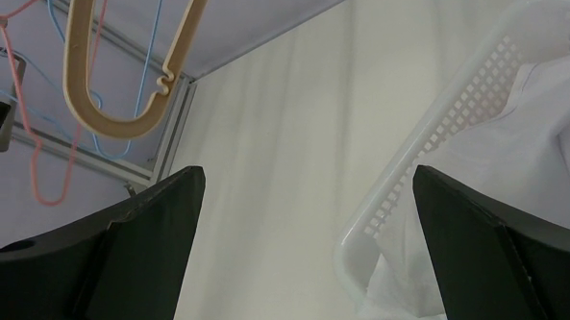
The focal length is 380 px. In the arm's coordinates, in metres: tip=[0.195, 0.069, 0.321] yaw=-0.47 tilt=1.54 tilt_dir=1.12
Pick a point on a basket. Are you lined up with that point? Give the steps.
Basket: pixel (461, 116)
Going straight down, the gripper lands at: (528, 305)
Gap right in the image ~ 0.011 m (as if seen from straight overhead; perspective puts the point's pixel left of the landing spot)
Gap up in the image ~ 0.167 m
Image right, in the arm's axes = (cos(yaw), sin(yaw)) = (cos(-0.47), sin(-0.47)) = (0.892, -0.453)
Image up, in the arm's axes = (-sin(yaw), cos(yaw)) = (0.453, 0.892)
Move = gap right * image right + gap up * image up = 0.011 * (0.892, -0.453) + 0.167 * (0.453, 0.892) = (0.085, 0.144) m
Target = tip + move = (0.195, 0.069) + (0.085, 0.144) = (0.280, 0.213) m
Distance to move = sqrt(0.085**2 + 0.144**2) = 0.167 m
Lined up (within 0.02 m)? 0.167 >= 0.02, so no
